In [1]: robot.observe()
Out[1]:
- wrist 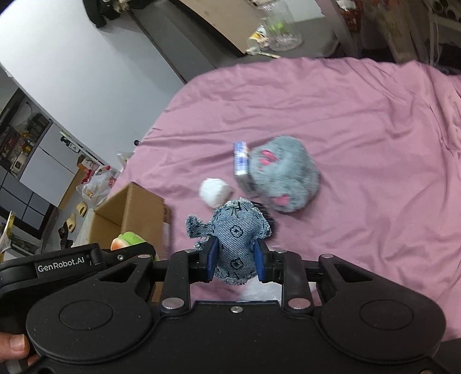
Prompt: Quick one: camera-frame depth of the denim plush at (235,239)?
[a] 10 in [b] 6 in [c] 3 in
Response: b

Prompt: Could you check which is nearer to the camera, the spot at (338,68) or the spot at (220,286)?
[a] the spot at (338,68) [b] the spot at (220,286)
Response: b

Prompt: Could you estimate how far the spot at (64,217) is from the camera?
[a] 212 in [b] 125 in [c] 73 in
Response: c

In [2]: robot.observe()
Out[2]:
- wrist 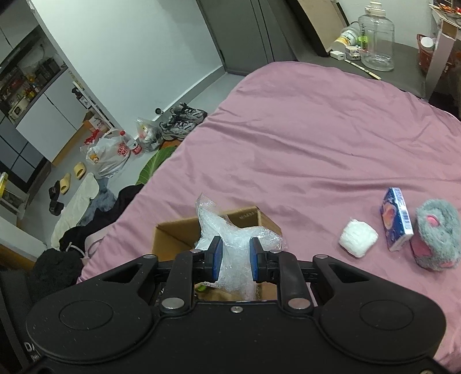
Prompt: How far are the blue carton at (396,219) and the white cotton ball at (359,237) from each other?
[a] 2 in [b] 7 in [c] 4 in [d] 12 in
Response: a

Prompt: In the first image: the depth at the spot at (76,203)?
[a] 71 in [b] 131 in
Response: a

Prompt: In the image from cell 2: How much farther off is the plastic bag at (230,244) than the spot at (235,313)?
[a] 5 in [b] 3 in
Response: b

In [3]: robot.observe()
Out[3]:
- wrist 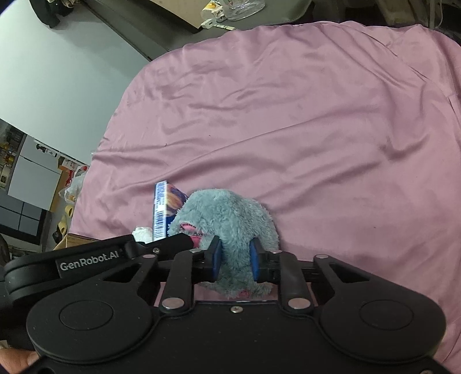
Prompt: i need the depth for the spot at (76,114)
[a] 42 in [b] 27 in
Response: a

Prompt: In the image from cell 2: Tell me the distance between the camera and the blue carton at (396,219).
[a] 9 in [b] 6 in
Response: a

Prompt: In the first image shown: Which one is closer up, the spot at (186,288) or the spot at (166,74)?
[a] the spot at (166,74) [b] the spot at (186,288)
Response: b

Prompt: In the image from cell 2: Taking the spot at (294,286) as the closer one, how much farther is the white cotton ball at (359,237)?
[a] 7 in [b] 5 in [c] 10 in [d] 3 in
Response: a

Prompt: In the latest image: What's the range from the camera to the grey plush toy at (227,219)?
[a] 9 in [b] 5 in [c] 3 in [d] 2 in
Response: b

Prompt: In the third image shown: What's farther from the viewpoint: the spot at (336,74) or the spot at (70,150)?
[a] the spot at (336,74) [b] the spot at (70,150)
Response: b

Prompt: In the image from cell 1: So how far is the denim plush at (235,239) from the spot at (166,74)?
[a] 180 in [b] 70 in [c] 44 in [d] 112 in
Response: b

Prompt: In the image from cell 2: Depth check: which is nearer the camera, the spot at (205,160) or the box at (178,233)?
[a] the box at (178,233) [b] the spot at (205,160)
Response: a

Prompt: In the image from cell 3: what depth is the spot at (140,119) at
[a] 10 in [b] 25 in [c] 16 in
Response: c

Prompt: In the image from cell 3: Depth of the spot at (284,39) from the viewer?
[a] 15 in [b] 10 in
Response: b

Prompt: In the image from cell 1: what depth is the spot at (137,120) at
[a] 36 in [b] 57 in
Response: b

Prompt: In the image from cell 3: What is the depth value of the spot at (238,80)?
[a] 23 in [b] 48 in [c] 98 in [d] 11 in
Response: d

